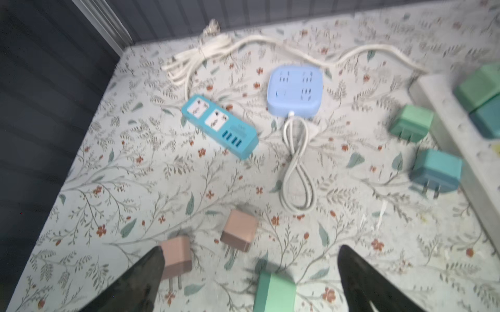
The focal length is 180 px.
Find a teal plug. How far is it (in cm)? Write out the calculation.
Position in the image: (436, 172)
Edge pixels: (431, 188), (444, 153)
Span in the image = sqrt((444 - 431)^2 + (188 - 153)^2) = 37 px
True span ≈ 5.0 cm
Depth = focal length * true span / span in the image = 180 * 5.0 / 37 = 24.3 cm
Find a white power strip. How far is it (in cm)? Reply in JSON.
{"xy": [454, 131], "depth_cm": 24.8}
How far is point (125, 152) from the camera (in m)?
0.359
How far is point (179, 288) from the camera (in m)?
0.248
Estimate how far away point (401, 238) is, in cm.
23.1
